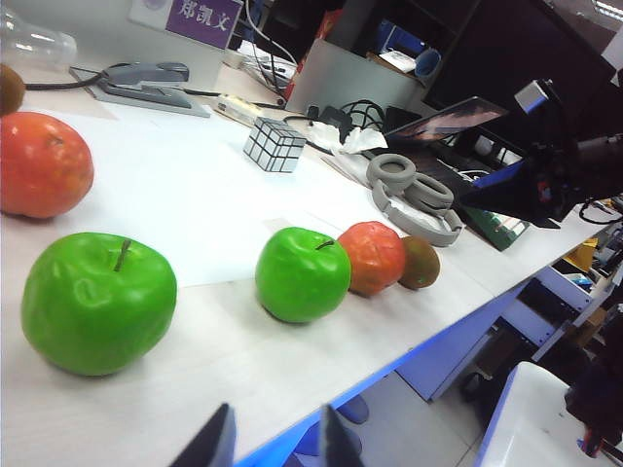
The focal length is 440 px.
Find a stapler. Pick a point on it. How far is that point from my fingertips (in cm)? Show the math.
Where the fingertips would meet: pixel (276, 411), depth ≈ 9.5 cm
Stapler: pixel (146, 82), depth ≈ 62.8 cm
Forward = object depth − fingertip depth = 62.8 − 9.5 = 53.3 cm
Right of the fingertips ≈ -23.6 cm
Down from the fingertips ≈ -25.4 cm
Distance = √(forward² + right² + down²) = √(53.3² + (-23.6)² + (-25.4)²) = 63.6 cm
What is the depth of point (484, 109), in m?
0.983
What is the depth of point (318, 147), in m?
0.855
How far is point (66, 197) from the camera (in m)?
0.327
